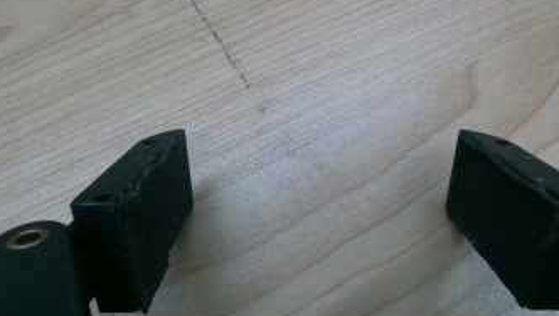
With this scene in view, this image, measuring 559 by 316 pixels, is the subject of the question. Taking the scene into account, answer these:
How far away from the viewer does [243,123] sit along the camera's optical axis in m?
0.118

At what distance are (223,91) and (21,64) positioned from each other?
7.1 cm

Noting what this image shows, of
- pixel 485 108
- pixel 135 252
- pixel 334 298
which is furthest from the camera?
pixel 485 108

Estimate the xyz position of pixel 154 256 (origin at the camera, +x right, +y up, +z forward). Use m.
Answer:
(-0.025, -0.020, 0.075)

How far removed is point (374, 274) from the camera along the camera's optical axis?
0.096 metres

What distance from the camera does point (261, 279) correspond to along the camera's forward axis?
0.097 m

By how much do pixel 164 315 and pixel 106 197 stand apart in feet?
0.143

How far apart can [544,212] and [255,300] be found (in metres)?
0.068

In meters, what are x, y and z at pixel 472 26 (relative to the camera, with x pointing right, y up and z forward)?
(0.072, 0.050, 0.134)

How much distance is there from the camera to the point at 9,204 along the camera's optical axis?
0.108m

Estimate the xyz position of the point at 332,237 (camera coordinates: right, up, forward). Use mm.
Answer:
(15, -22, 101)

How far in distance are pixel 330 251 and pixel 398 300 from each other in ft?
0.070

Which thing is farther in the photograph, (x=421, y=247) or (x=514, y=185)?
(x=421, y=247)

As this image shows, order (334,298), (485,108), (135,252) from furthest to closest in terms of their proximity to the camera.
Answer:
1. (485,108)
2. (334,298)
3. (135,252)

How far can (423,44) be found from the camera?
0.130 m

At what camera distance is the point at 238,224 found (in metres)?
0.104

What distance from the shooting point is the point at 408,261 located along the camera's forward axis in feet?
0.321

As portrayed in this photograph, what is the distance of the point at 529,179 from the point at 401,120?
0.053 metres

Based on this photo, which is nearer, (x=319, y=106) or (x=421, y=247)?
(x=421, y=247)

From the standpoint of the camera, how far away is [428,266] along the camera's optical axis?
9.7 centimetres

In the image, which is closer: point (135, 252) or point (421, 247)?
point (135, 252)

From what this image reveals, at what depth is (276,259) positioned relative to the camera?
99mm

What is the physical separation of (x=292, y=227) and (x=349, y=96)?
4.8 cm
